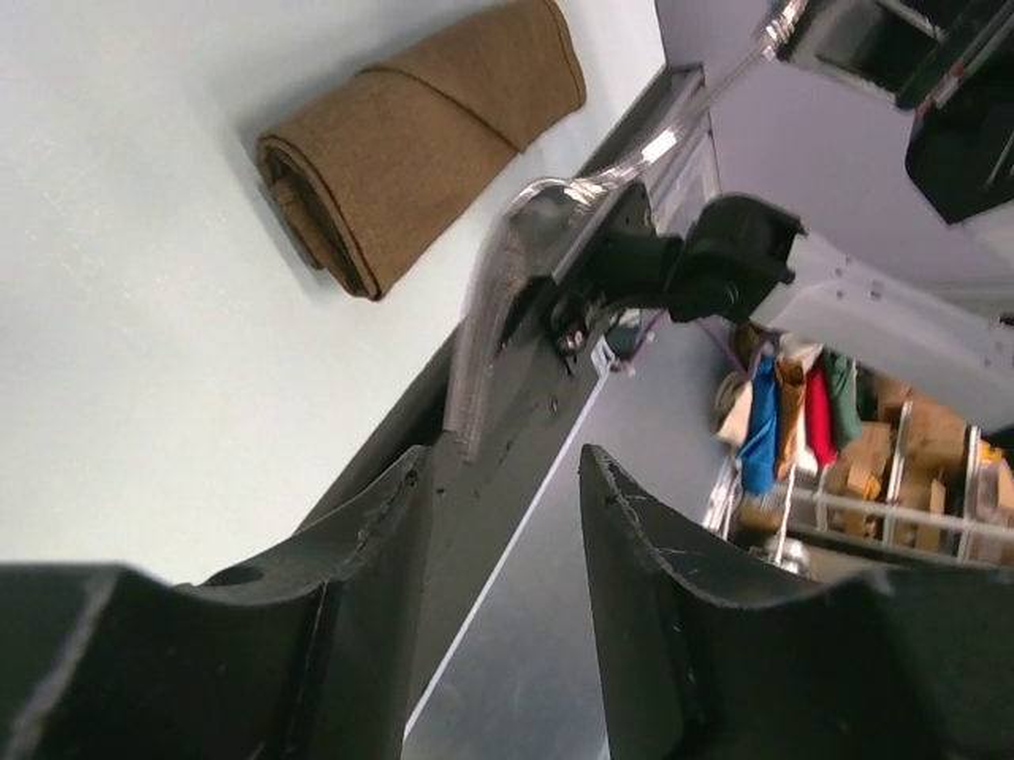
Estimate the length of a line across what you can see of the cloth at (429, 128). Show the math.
True size ≈ 8.5 cm
Edges: (386, 60), (474, 197)
Size in pixels = sqrt((474 - 386)^2 + (197 - 60)^2) = 163 px
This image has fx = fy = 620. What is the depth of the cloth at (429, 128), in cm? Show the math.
Depth = focal length * true size / size in pixels = 620 * 8.5 / 163 = 32.3 cm
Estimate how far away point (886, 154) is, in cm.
66.2
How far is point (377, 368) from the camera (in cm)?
34.7
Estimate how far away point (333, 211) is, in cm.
27.3
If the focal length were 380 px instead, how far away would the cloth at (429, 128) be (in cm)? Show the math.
Depth = focal length * true size / size in pixels = 380 * 8.5 / 163 = 19.8 cm
